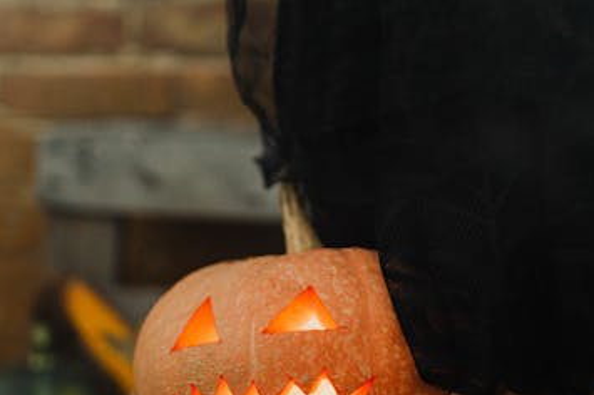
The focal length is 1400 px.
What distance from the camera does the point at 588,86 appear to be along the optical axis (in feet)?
3.81

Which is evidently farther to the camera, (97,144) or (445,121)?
(97,144)

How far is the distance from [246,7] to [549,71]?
0.45m

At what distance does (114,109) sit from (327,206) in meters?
0.89

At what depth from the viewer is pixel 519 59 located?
1.18 m

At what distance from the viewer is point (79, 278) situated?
83.8 inches

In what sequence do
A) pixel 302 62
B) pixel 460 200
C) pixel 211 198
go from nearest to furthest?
pixel 460 200, pixel 302 62, pixel 211 198

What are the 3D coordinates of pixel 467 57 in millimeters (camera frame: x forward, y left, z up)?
(1207, -145, 119)

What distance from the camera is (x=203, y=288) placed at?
50.1 inches

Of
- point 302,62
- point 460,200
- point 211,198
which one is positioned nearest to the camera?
point 460,200

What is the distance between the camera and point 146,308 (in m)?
2.09

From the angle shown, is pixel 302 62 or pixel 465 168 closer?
pixel 465 168

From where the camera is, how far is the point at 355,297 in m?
1.21

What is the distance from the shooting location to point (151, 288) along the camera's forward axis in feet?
7.00

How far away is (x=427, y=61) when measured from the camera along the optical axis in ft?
4.03

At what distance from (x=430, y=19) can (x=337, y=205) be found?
243 millimetres

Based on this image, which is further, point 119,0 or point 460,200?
point 119,0

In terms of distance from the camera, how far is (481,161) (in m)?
1.18

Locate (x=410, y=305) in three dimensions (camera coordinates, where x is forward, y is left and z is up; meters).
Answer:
(1.17, -0.09, -0.09)

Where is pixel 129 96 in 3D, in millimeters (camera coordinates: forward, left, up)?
(2218, 265, 160)

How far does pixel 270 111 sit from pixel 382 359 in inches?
17.5

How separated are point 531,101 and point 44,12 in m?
1.25

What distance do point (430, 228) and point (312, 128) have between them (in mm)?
297
